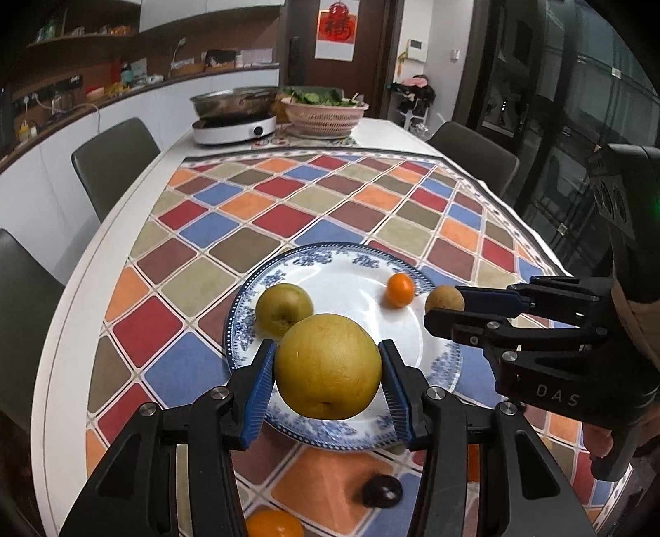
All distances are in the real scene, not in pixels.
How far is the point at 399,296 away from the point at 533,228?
1468 millimetres

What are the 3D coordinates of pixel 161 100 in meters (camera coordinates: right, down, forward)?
(-1.148, -1.241, 1.134)

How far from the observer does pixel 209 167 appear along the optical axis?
18.47 inches

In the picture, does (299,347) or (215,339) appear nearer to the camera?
(299,347)

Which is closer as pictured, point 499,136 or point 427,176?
point 427,176

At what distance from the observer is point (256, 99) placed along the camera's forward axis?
0.491 metres

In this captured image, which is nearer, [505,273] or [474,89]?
[505,273]

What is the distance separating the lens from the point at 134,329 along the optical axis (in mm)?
206

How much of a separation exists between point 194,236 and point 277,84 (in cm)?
163.4

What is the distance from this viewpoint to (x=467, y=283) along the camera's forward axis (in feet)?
0.952

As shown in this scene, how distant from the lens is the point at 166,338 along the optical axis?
0.206 m

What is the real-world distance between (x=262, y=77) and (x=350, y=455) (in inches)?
75.77

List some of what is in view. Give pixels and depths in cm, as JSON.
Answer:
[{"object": "steel pot", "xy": [235, 112], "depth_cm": 51.2}, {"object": "green-yellow pear", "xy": [284, 308], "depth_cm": 19.5}, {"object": "blue-and-white plate", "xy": [355, 264], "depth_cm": 28.2}, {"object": "dark plum", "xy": [382, 490], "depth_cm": 12.0}, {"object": "small orange fruit", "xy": [400, 290], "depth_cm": 23.9}, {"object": "large yellow pear", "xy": [328, 366], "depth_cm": 9.2}]

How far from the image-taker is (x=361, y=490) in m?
0.128

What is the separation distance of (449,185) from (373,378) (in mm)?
548

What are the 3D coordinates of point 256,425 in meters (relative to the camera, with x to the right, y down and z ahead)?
(-0.025, 0.051, 0.076)

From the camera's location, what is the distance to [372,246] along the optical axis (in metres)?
0.295

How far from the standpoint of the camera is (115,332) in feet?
0.647
